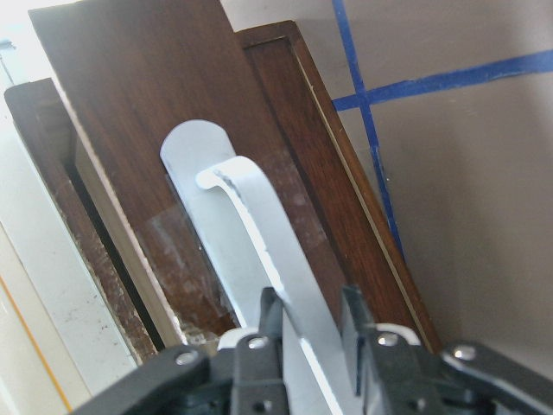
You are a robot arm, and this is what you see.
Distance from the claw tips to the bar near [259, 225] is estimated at 0.044 meters.
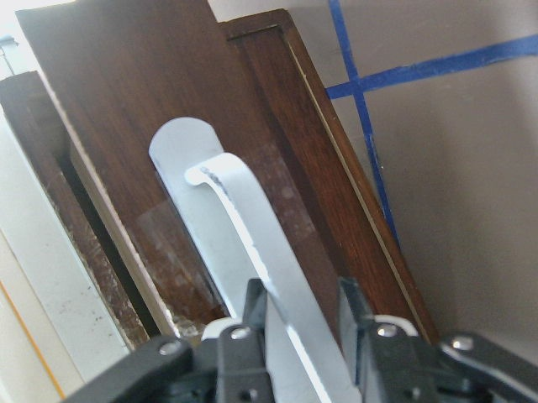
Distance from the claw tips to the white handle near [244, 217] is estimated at 0.045 meters.
